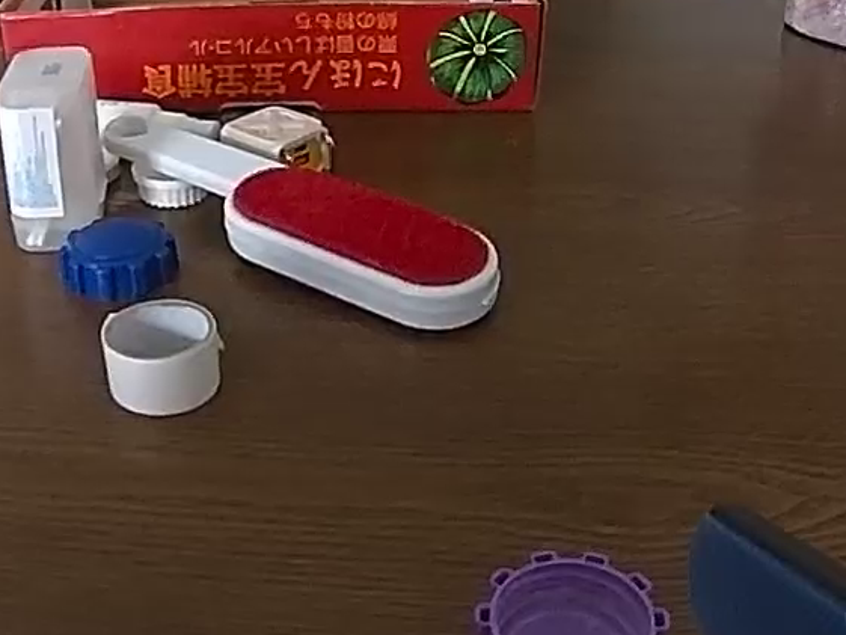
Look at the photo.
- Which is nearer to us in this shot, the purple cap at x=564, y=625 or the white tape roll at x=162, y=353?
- The purple cap
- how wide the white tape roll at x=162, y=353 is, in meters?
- 0.045 m
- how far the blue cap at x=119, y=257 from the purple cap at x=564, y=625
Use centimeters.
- 27.0 cm
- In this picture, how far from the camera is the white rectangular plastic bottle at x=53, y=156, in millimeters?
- 514 mm
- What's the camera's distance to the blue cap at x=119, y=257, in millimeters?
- 499 mm
